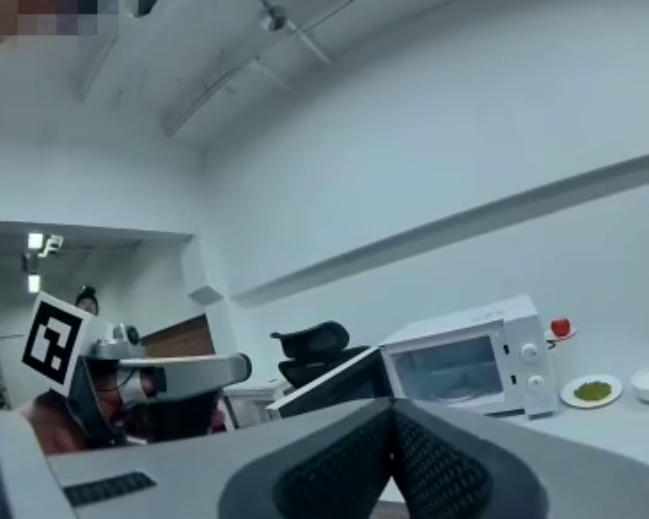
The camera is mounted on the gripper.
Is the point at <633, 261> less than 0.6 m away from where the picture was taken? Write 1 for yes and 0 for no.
0
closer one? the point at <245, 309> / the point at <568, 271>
The point at <568, 271>
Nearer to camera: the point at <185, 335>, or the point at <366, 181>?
The point at <366, 181>
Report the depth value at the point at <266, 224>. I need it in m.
2.34 m
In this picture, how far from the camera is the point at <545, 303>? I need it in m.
1.24 m
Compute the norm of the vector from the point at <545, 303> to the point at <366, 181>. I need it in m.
1.43 m
